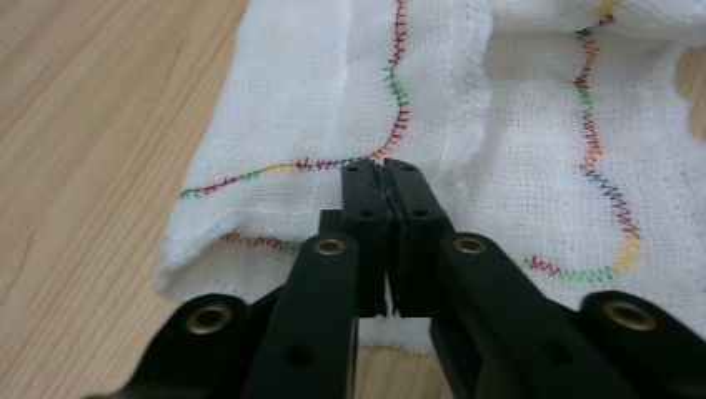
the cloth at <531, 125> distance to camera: 13.4 cm
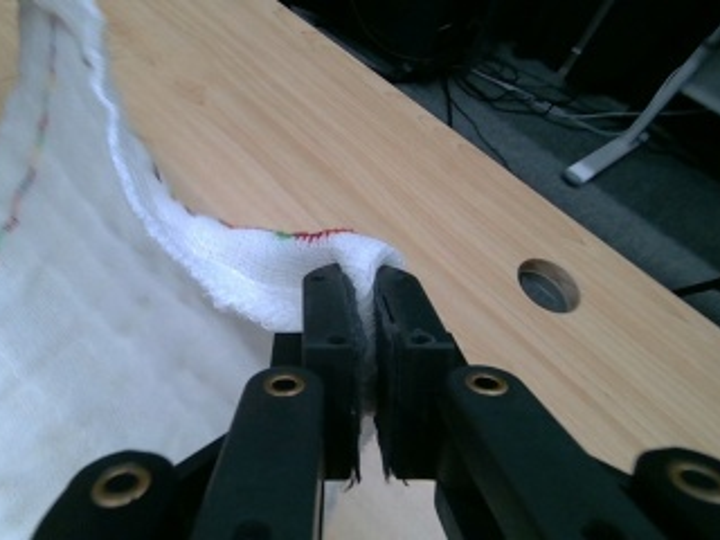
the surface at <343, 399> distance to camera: 7.6 cm
